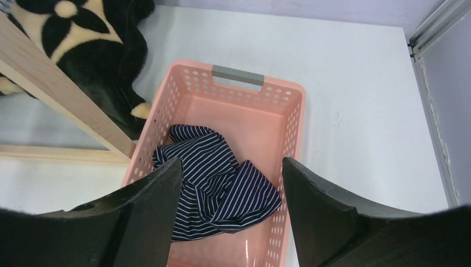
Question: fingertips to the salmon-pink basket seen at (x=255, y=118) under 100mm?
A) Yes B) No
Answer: B) No

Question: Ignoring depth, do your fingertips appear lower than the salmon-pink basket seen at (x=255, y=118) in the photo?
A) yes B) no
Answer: A) yes

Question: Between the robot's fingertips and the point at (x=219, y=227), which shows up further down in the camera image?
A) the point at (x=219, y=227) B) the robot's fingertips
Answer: A) the point at (x=219, y=227)

